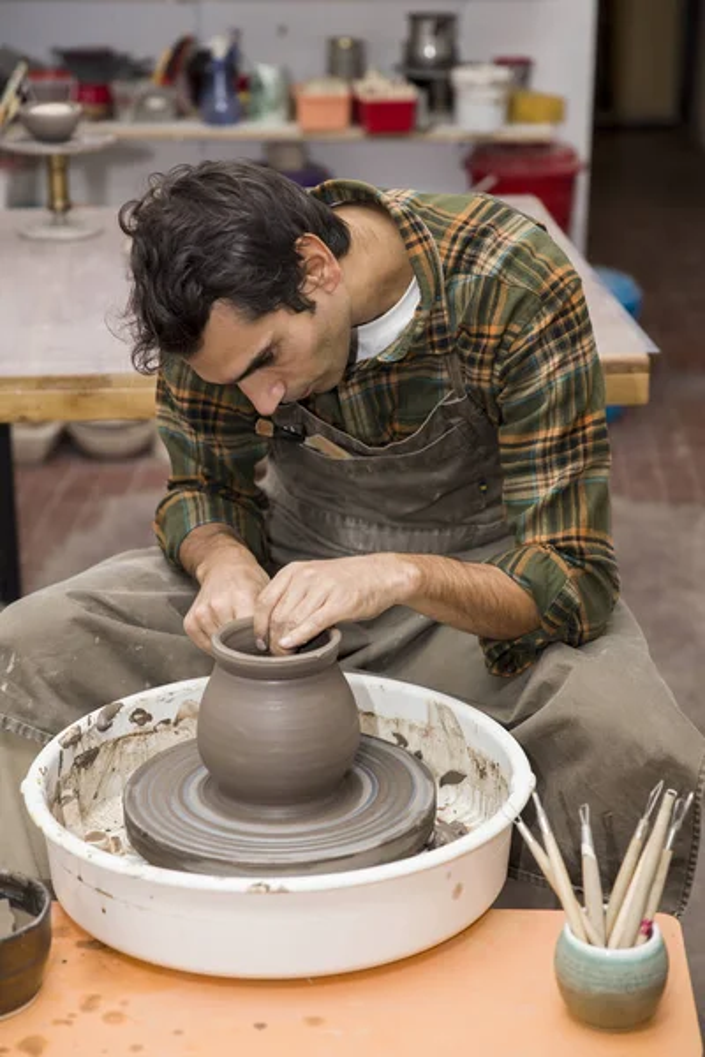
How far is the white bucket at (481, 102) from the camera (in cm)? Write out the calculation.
Edges: (481, 63), (481, 132)
Actual size across the line of sight ≈ 26.2 cm
Apparent size = 132 - 63 = 69 px
Focal length ≈ 1620 px
Distance from the camera = focal length · actual size / apparent size = 1620 · 26.2 / 69 = 615.1 cm
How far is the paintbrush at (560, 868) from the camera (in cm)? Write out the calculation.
Edges: (532, 796), (587, 941)
Actual size across the line of sight ≈ 17.5 cm
Apparent size = √((587 - 532)² + (941 - 796)²) = 155 px
Distance from the camera = focal length · actual size / apparent size = 1620 · 17.5 / 155 = 182.9 cm
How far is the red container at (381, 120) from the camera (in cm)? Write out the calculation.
Edges: (354, 117), (417, 118)
Actual size across the line of sight ≈ 23.6 cm
Apparent size = √((417 - 354)² + (118 - 117)²) = 63 px
Distance from the camera = focal length · actual size / apparent size = 1620 · 23.6 / 63 = 606.9 cm
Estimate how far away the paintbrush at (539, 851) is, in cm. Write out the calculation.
Edges: (517, 818), (558, 891)
Actual size across the line of sight ≈ 9.6 cm
Apparent size = √((558 - 517)² + (891 - 818)²) = 84 px
Distance from the camera = focal length · actual size / apparent size = 1620 · 9.6 / 84 = 185.1 cm
